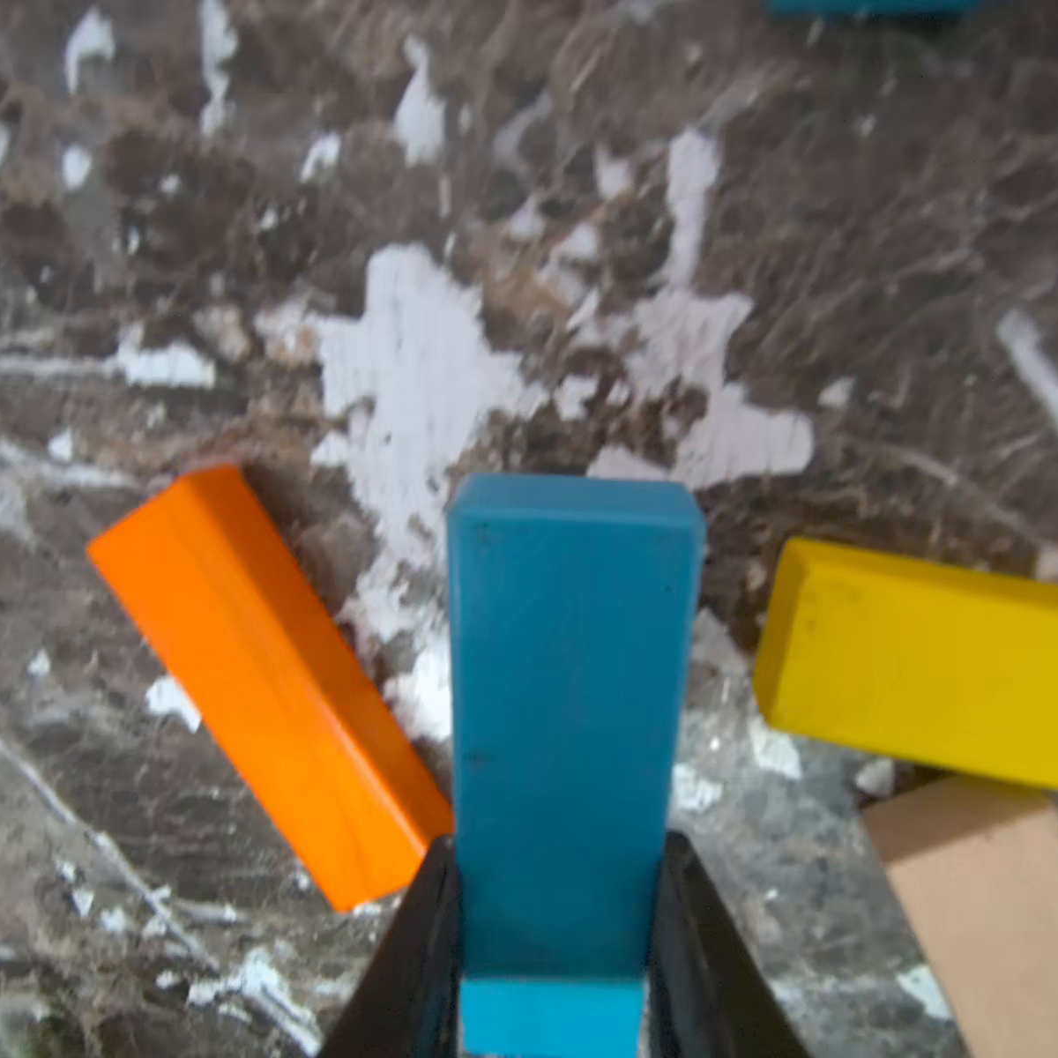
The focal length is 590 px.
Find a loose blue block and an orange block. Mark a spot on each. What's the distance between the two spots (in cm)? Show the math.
Loose blue block: pixel (573, 696), depth ≈ 7.1 cm
Orange block: pixel (264, 676), depth ≈ 11.7 cm
Gap across the image ≈ 6.0 cm
Depth gap = 11.7 - 7.1 = 4.6 cm
Straight-line distance = √(gap across the image² + depth gap²) = √(6.0² + 4.6²) = 7.6 cm
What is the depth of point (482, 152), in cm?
9.9
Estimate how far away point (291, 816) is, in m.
0.12
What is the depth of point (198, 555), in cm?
11.1
